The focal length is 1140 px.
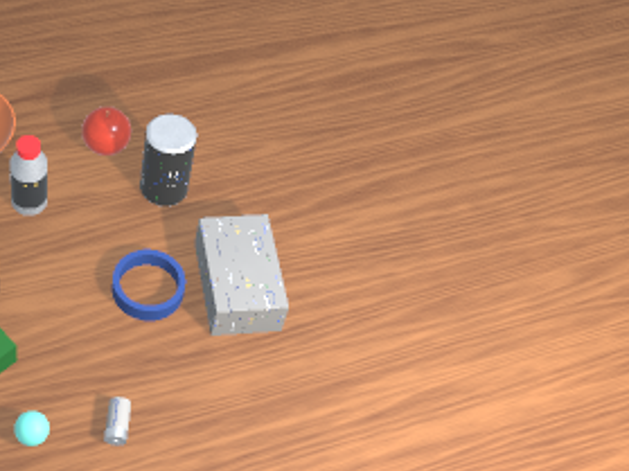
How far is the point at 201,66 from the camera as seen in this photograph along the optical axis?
168.9cm

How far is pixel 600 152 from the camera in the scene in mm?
1736

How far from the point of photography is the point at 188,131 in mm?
1452

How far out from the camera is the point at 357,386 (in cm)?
142.9

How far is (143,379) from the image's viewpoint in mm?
1374

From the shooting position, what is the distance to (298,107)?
66.04 inches

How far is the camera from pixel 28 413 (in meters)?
1.280

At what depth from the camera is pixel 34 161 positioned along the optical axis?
1.403m
